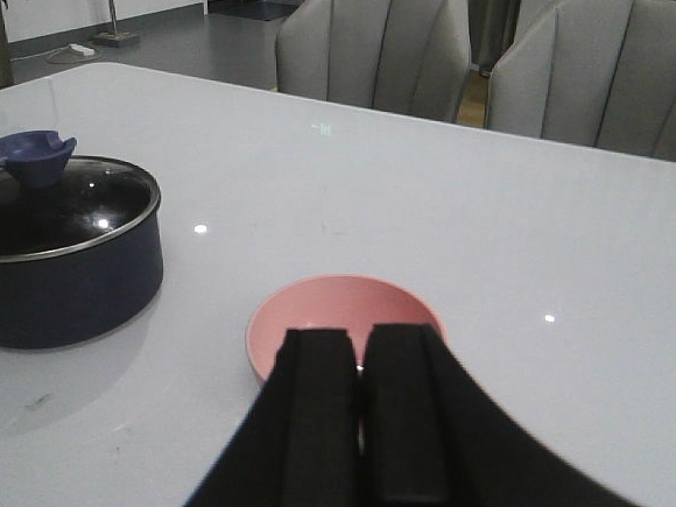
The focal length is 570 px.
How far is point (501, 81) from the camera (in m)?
1.175
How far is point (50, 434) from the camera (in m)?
0.378
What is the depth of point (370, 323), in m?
0.431
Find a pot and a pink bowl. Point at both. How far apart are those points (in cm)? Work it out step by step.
Pot: at (71, 256), depth ≈ 40.8 cm
Pink bowl: at (353, 303), depth ≈ 43.8 cm
Gap in the image plane ≈ 20.3 cm
Depth gap = 43.8 − 40.8 = 3.0 cm
Straight-line distance = √(gap in the image plane² + depth gap²) = √(20.3² + 3.0²) = 20.5 cm
